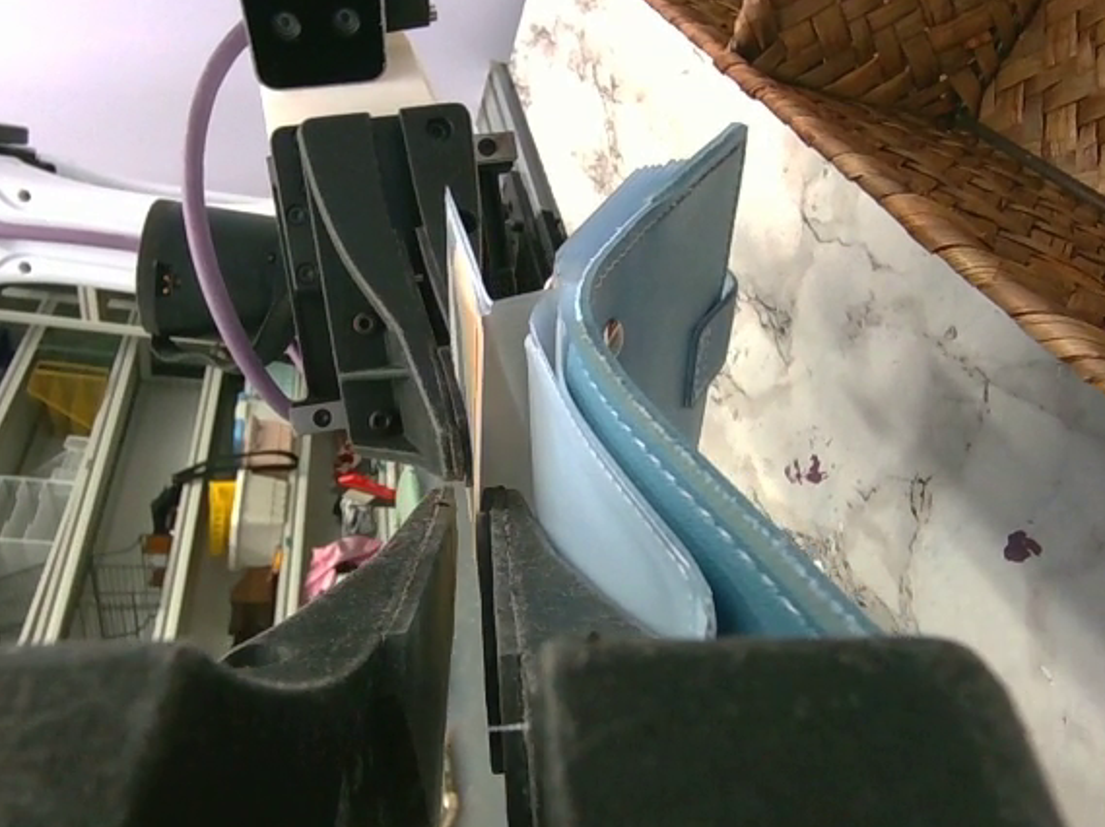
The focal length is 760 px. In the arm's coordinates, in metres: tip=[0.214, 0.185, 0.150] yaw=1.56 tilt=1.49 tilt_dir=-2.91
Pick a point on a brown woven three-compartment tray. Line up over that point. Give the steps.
Brown woven three-compartment tray: at (944, 63)
Where the gripper would land: (1016, 547)
Gap right in the image ≈ 0.037 m, after correcting for the viewing angle (in raw pixels, the point is left of the landing spot)
Gap up in the image ≈ 0.120 m
Image right, in the arm's axes = (cos(yaw), sin(yaw)) = (cos(1.56), sin(1.56)) = (0.011, 1.000)
Image up, in the arm's axes = (-sin(yaw), cos(yaw)) = (-1.000, 0.011)
Move = gap right × image right + gap up × image up = 0.037 × (0.011, 1.000) + 0.120 × (-1.000, 0.011) = (-0.120, 0.038) m
Target = tip + move = (0.214, 0.185) + (-0.120, 0.038) = (0.094, 0.223) m
Length of the move = √((-0.120)² + 0.038²) = 0.126 m
Lined up before the move (within 0.02 m)? 0.126 ≥ 0.02, so no
